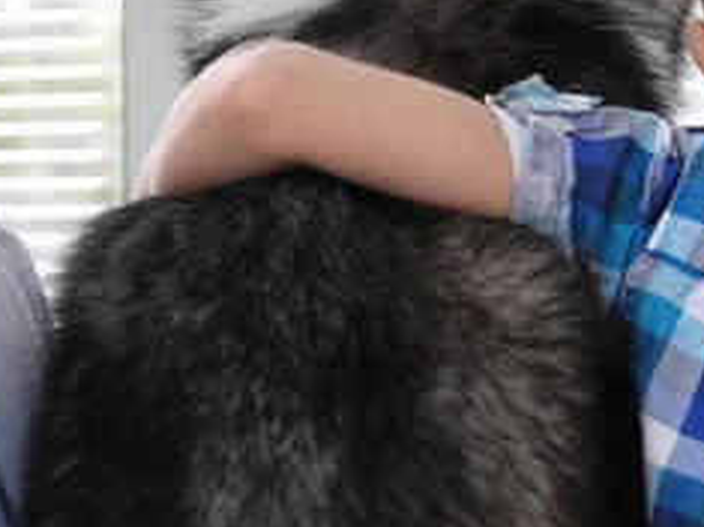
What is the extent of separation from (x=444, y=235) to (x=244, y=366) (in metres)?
0.15

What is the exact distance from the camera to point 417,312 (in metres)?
0.98

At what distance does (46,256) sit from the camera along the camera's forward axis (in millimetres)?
1947

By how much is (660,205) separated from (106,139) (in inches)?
38.8

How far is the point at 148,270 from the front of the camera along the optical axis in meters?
1.03

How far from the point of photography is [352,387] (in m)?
0.95

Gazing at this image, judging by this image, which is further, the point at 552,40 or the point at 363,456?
the point at 552,40

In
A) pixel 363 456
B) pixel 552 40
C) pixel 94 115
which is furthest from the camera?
pixel 94 115

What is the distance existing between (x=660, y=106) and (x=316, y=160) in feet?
1.02

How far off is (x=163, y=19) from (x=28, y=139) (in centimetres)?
23

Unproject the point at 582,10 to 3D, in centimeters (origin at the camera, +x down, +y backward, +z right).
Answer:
(-17, -117, 15)

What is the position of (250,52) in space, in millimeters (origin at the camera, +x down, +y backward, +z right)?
(-124, -1036, -60)

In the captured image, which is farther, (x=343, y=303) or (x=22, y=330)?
(x=22, y=330)

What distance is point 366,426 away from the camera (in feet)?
3.10

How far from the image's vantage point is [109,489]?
0.99 m

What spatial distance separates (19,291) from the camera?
1.22 meters

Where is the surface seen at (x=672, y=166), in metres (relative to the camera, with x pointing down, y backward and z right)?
(-0.06, -1.06, 0.19)

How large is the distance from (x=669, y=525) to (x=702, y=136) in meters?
0.23

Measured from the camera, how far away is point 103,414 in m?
1.01

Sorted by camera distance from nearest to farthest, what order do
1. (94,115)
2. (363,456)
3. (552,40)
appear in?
(363,456), (552,40), (94,115)

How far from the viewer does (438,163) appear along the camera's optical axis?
1017 mm

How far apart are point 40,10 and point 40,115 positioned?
12cm
